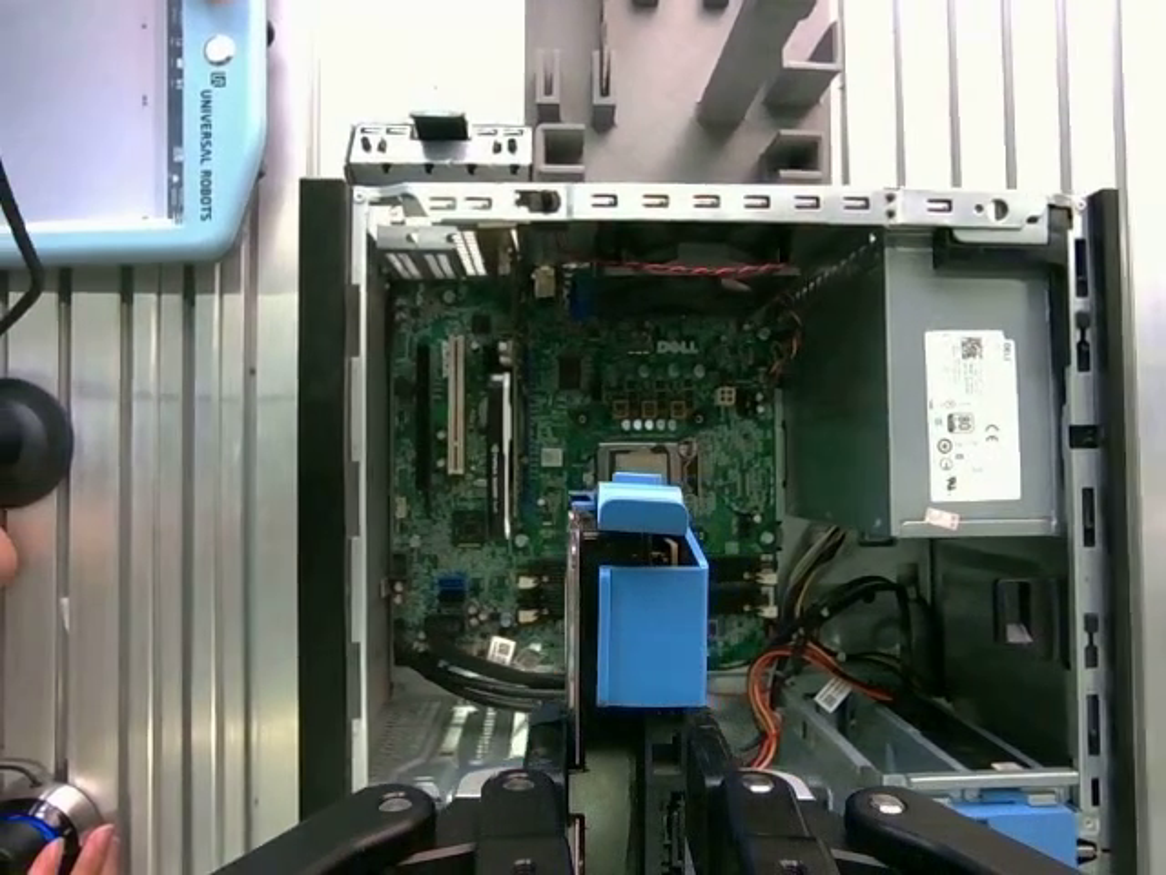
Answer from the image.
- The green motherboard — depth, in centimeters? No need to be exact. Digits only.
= 39
